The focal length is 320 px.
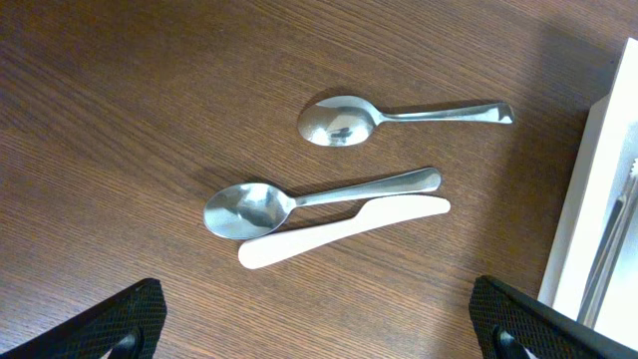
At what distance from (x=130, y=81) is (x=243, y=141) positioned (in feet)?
0.346

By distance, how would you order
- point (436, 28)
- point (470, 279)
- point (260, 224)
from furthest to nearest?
1. point (436, 28)
2. point (470, 279)
3. point (260, 224)

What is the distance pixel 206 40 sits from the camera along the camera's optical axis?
0.896 feet

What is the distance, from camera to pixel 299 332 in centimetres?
25.1

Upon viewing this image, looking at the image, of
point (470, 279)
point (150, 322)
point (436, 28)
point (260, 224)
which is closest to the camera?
point (150, 322)

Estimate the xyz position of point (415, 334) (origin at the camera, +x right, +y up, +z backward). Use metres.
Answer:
(0.076, -0.123, -0.258)

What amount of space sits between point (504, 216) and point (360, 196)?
0.128 metres

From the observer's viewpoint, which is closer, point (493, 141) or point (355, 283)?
point (355, 283)

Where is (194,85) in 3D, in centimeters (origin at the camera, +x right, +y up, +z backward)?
(-10.4, 7.9, -26.7)

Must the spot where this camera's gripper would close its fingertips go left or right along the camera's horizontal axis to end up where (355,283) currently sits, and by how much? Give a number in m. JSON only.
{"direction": "right", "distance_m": 0.029}

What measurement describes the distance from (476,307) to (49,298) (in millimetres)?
290

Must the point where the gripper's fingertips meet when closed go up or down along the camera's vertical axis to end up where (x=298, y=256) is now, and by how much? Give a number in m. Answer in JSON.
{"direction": "down", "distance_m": 0.026}

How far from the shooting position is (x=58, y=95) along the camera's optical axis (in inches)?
10.10

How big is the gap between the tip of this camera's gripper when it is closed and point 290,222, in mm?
166

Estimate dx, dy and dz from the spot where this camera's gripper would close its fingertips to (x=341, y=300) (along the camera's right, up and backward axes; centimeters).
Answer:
(1.7, -6.1, -16.1)

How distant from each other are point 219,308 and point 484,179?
24.3 centimetres

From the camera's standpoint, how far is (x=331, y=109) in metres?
0.268

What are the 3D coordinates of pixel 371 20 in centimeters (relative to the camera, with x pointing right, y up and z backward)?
(4.5, 14.4, -28.9)

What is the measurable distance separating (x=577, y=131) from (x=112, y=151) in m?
0.403

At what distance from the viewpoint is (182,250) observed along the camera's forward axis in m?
0.250

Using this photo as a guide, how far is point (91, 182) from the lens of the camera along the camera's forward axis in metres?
0.250

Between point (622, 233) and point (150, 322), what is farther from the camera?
point (622, 233)

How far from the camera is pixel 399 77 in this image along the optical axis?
284 millimetres

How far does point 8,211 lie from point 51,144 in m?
0.059

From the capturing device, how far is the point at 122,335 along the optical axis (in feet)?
0.248

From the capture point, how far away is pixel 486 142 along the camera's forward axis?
0.284 metres

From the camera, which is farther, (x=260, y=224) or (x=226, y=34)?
(x=226, y=34)
